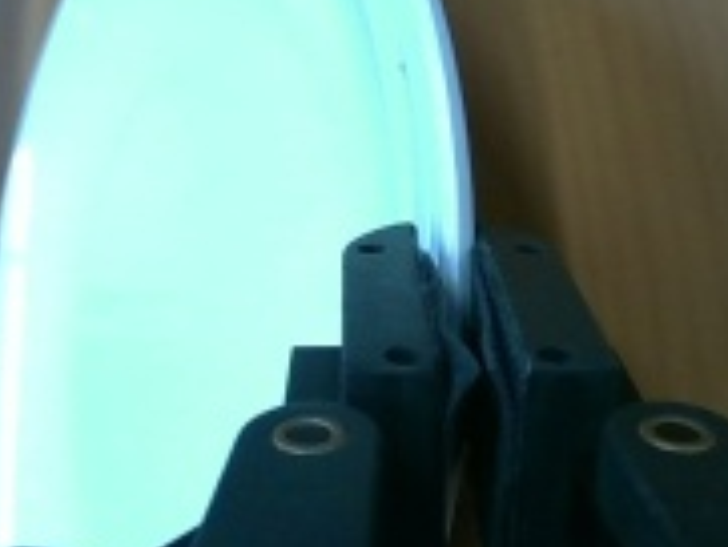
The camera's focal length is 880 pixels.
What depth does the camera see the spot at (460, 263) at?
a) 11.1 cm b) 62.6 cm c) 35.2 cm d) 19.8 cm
a) 11.1 cm
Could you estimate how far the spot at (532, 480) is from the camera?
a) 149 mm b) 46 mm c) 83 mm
c) 83 mm
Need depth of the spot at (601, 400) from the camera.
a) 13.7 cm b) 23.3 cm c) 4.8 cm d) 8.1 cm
d) 8.1 cm
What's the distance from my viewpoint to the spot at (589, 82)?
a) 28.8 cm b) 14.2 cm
b) 14.2 cm
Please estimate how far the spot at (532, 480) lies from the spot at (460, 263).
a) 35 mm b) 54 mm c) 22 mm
a) 35 mm
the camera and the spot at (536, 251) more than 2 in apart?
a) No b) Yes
b) Yes
